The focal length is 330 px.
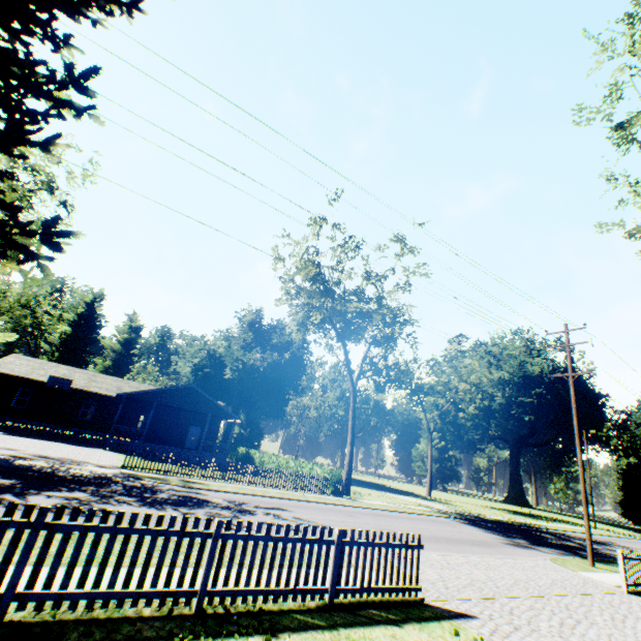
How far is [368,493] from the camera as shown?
104ft

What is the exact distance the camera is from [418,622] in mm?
6199

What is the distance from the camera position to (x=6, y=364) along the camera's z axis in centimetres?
2932

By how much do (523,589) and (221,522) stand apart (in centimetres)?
965

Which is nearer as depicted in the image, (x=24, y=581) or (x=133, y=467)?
(x=24, y=581)

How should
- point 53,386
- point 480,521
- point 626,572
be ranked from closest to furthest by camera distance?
point 626,572, point 480,521, point 53,386

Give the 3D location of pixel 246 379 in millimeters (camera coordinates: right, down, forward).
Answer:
(-10196, 8279, 45347)

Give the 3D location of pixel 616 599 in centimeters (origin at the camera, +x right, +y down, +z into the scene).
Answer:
(947, 893, 1051)

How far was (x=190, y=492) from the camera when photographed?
15.2 meters

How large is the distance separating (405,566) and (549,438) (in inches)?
3103

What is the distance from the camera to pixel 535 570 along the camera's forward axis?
1211 centimetres

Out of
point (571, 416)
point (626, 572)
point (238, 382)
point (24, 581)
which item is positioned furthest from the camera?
point (571, 416)

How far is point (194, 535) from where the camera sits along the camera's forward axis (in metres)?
5.38

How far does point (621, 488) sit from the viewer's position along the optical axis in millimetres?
62519

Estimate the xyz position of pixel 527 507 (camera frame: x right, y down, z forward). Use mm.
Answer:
(42142, 38113, 67047)

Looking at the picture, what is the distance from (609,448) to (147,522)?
75.0m

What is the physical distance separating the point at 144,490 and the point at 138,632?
425 inches

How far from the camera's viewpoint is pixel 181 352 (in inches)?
2034

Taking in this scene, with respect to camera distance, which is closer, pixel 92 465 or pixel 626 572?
pixel 626 572

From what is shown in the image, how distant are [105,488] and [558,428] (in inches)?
2905

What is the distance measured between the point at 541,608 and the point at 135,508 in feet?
38.9

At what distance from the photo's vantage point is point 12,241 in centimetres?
448

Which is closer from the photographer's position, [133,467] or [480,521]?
[133,467]
